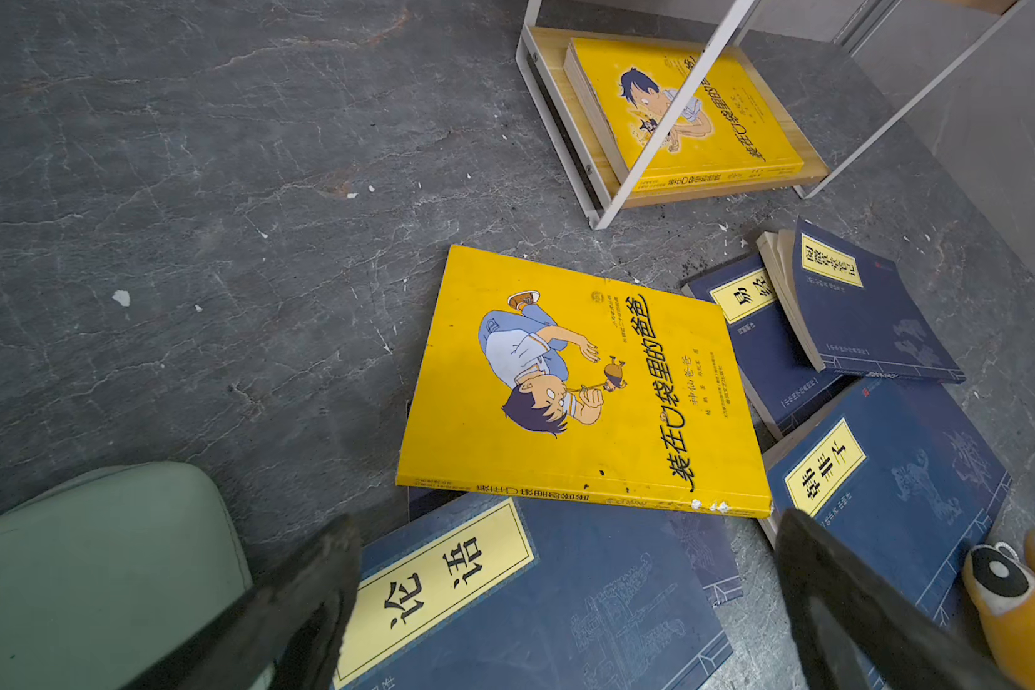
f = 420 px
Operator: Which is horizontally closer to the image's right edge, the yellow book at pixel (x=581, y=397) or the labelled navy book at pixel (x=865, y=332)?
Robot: the labelled navy book
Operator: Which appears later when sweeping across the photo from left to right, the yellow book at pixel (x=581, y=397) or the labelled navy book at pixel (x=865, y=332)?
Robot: the labelled navy book
